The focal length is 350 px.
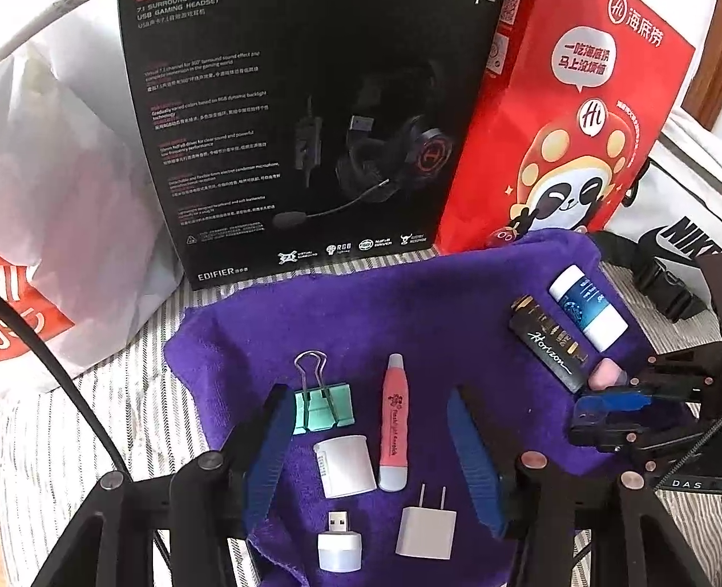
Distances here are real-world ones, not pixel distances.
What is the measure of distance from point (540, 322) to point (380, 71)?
21.4 cm

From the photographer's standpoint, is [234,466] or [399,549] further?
[399,549]

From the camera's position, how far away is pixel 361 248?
281mm

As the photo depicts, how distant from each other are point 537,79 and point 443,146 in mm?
84

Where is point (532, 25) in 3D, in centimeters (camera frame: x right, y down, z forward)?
(9.8, -15.8, 14.1)

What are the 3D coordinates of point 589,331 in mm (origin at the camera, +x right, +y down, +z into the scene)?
(191, 31, 247)

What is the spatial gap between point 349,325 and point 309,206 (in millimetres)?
86

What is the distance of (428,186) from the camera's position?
0.249 metres

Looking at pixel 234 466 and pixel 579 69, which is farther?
pixel 579 69

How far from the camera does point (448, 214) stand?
0.905ft

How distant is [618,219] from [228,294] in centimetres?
42.5

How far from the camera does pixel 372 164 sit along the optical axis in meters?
0.219

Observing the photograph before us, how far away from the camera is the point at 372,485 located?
167 millimetres

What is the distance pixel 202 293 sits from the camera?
258 mm

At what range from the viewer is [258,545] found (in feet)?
0.433

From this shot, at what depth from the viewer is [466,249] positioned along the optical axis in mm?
290

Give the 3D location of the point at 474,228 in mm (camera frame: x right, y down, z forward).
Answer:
(93, -54, 275)

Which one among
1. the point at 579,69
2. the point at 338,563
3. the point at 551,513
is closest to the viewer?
the point at 551,513

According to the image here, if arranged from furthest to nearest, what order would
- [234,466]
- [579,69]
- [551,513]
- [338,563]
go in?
[579,69] → [338,563] → [234,466] → [551,513]

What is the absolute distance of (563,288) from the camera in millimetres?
263

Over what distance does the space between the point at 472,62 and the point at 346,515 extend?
27.6cm

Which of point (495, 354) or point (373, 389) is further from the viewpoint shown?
point (495, 354)

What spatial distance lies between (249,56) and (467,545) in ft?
0.964
